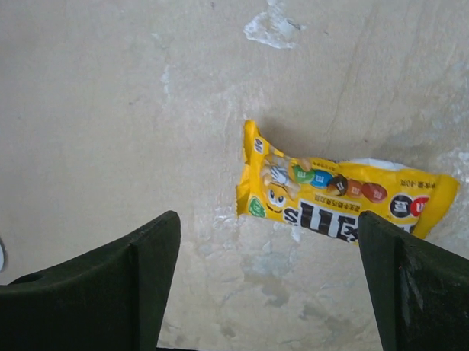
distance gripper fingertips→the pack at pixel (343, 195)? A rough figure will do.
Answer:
The fingertips are 5 centimetres from the pack at pixel (343, 195).
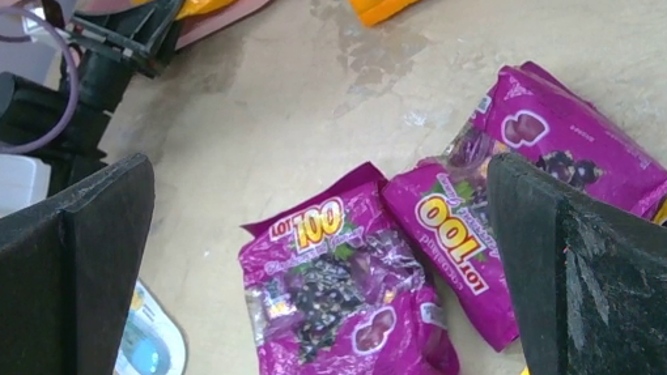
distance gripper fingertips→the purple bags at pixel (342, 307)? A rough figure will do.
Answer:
The fingertips are 29 centimetres from the purple bags at pixel (342, 307).
